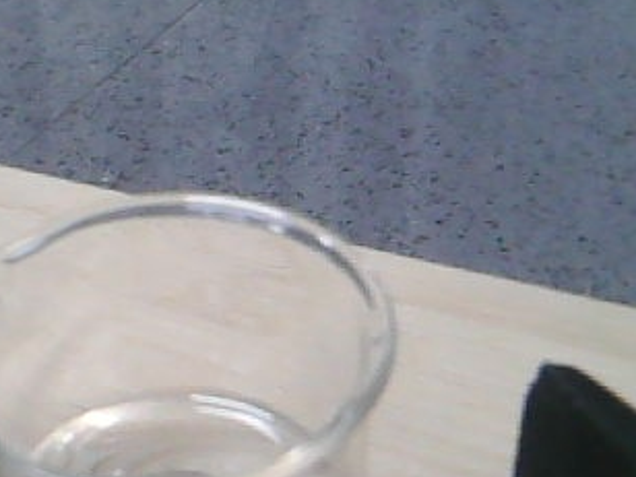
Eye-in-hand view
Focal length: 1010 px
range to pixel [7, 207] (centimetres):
23.2
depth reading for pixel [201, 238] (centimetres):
12.4
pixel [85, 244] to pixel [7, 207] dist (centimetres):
11.8
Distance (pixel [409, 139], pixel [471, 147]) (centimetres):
1.8
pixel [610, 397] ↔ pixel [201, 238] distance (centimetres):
4.9
